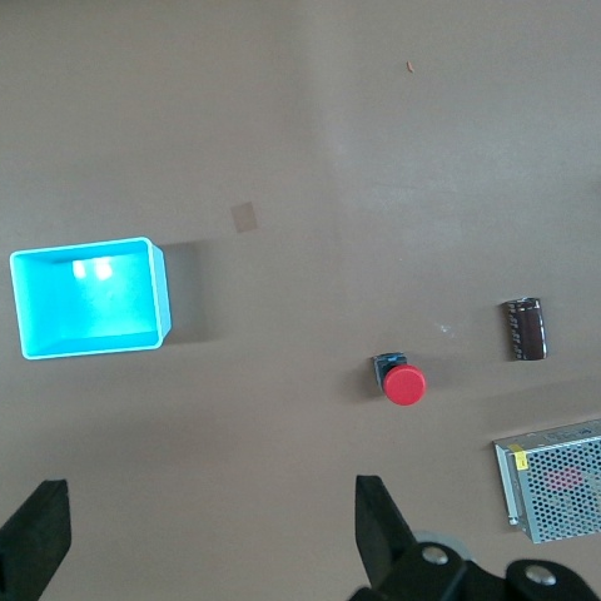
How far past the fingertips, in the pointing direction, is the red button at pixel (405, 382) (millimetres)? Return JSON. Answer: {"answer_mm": 287}
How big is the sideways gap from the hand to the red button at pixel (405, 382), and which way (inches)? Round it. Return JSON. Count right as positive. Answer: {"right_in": 6}
